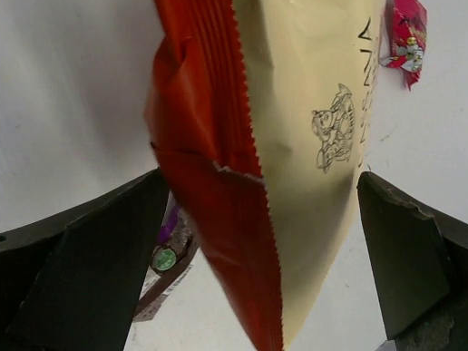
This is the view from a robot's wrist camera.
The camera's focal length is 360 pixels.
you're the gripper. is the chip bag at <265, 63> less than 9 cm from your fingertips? Yes
